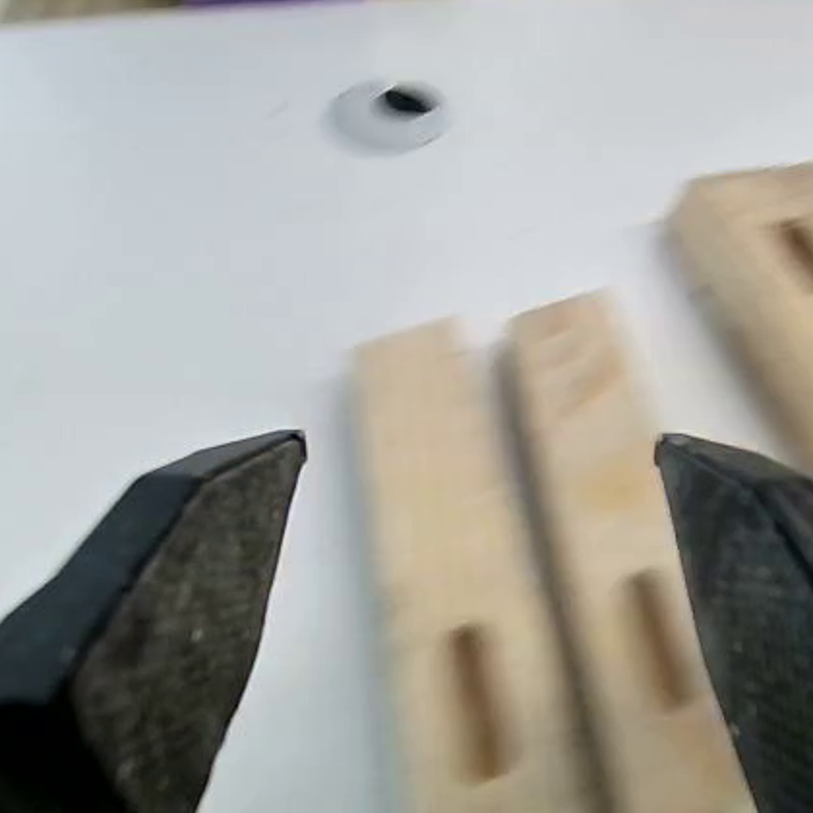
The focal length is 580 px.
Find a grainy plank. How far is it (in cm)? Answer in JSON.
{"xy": [453, 692], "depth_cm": 13.4}
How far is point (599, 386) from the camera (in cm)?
19.1
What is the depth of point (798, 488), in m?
0.07
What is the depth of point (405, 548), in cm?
15.3
